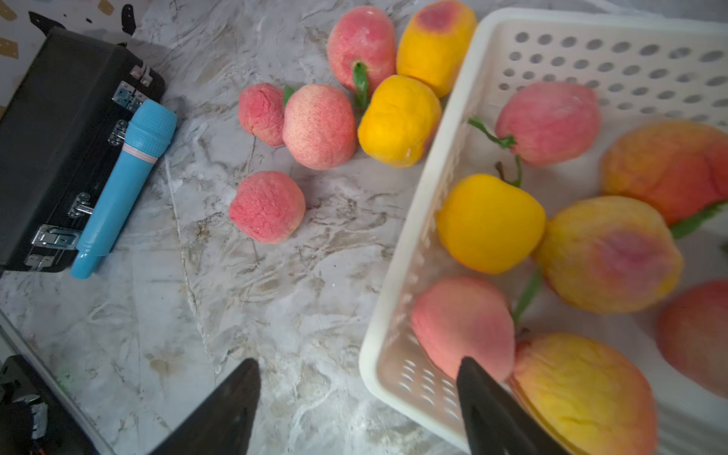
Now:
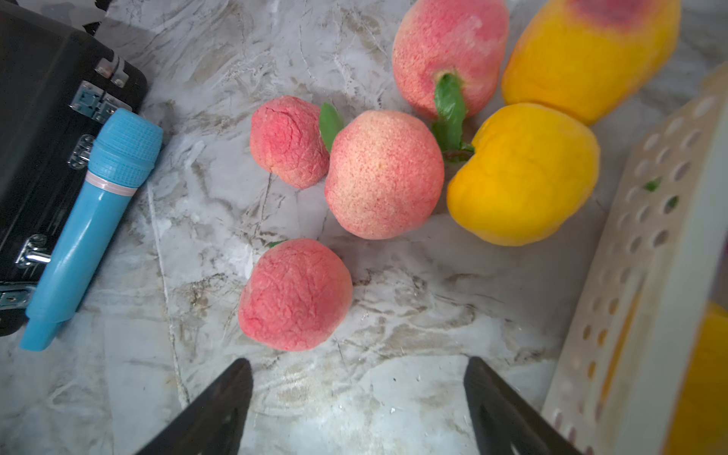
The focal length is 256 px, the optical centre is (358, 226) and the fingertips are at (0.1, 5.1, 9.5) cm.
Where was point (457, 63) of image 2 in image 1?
[360, 55]
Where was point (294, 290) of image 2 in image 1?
[262, 190]
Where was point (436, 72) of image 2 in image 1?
[351, 61]
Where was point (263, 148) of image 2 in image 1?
[246, 114]
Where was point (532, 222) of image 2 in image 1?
[394, 141]
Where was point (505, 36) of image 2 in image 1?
[388, 39]
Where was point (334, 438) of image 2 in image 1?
[295, 309]
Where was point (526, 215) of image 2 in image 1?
[390, 137]
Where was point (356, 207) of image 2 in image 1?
[298, 139]
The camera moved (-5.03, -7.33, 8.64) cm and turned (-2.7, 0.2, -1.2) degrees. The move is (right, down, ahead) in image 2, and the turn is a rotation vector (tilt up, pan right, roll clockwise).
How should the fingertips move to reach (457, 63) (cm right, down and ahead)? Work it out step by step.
In image 1: (360, 55)
Lens distortion: small
Corrected for the turn = (360, 55) rotated by (2.7, -0.2, 1.2) degrees = (363, 37)
Parallax in x = 363 - 457 = -94 px
Pixels from centre = 363 - 358 = 5 px
Depth = (focal length · move right - pixels from centre · move ahead) / parallax = (256 · (-5.03) - 5 · 8.64) / (-94) = (-1287.68 - 43.2) / (-94) = -1330.88 / (-94) = 14.2 cm
Right of the camera ≈ 5.5 cm
Down from the camera ≈ -8.5 cm
From the fingertips = (right, down, depth) - fingertips = (5.5, -8.5, 14.2) - (0.1, 5.1, 9.5) = (5.4, -13.6, 4.7) cm
If I closed now, would that point be between the fingertips? no
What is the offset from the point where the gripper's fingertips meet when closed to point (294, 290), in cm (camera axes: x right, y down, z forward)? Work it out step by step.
In image 1: (262, 190)
Lens distortion: small
Corrected for the turn = (262, 190) rotated by (2.7, -0.2, 1.2) degrees = (261, 176)
Parallax in y = 176 - 290 = -114 px
Pixels from centre = 176 - 226 = -50 px
Depth = (focal length · move down - pixels from centre · move ahead) / parallax = (256 · (-7.33) - (-50) · 8.64) / (-114) = (-1876.48 - (-432)) / (-114) = -1444.48 / (-114) = 12.7 cm
Right of the camera ≈ -3.2 cm
Down from the camera ≈ 3.0 cm
From the fingertips = (right, down, depth) - fingertips = (-3.2, 3.0, 12.7) - (0.1, 5.1, 9.5) = (-3.3, -2.1, 3.2) cm
If I closed now, would that point be between the fingertips? no
